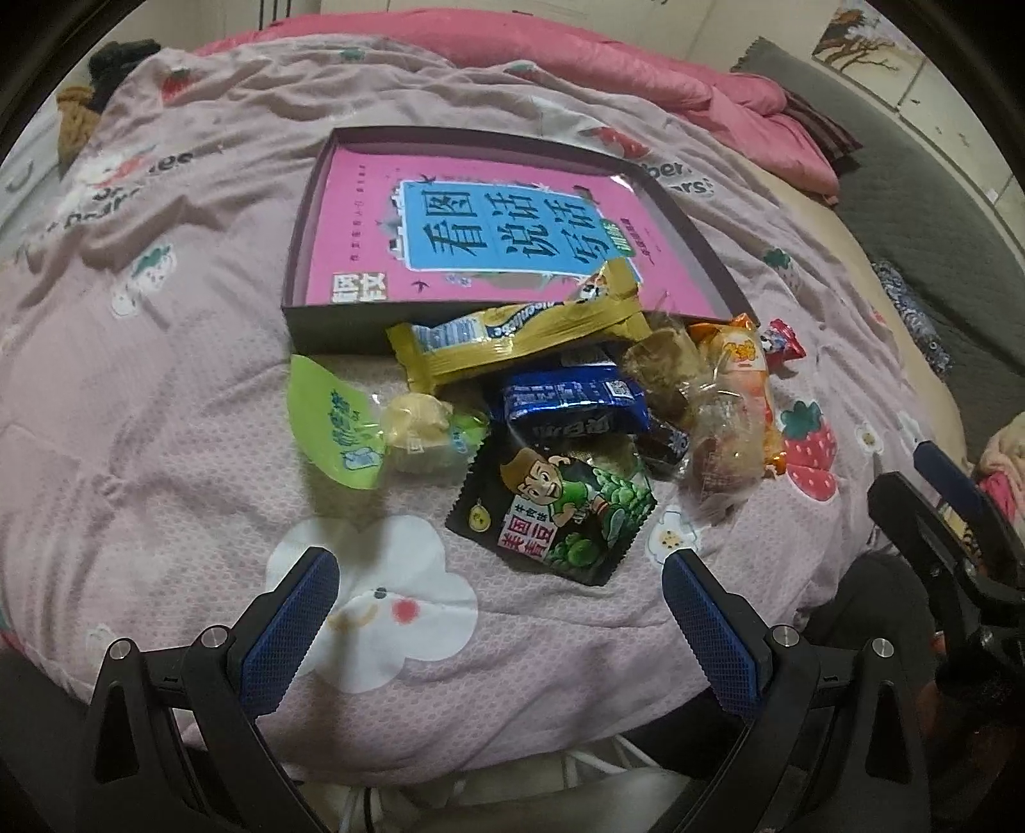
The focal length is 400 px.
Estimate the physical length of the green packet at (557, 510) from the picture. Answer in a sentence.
Lengthwise, the green packet at (557, 510) comes in at around 7.1 cm.

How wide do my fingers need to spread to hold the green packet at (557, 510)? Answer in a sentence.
Side to side, the width of the green packet at (557, 510) is about 4.2 cm.

